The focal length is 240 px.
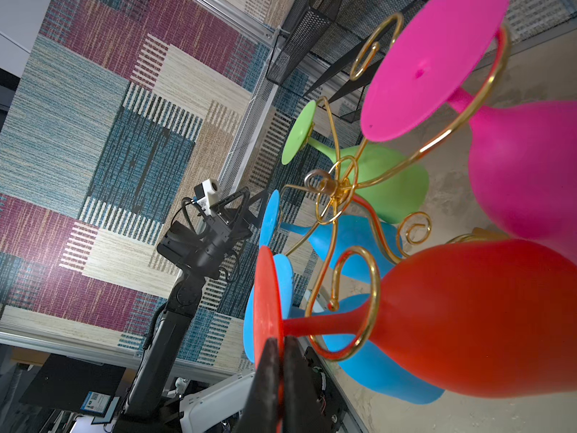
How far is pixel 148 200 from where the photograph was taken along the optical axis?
72.0cm

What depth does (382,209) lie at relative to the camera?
30.9cm

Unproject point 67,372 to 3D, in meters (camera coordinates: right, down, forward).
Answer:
(-0.698, 0.459, 0.750)

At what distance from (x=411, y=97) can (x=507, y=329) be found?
11.0 cm

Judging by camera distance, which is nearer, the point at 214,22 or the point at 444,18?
the point at 444,18

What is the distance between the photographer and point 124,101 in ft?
2.18

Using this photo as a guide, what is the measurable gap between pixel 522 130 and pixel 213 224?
1.428 feet

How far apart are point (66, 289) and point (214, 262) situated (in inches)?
20.84

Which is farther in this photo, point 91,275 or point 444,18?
point 91,275

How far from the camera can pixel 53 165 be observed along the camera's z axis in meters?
0.63

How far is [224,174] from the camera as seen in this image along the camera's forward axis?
74.2 centimetres

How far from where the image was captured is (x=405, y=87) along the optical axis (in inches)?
4.99

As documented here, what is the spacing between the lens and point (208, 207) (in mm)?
492

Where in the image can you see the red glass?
(481, 318)

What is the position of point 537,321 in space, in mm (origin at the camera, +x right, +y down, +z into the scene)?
(115, 45, 117)

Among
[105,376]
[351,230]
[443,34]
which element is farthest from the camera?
[105,376]

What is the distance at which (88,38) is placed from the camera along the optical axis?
0.62 m

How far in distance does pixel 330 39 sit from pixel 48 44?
0.73 m
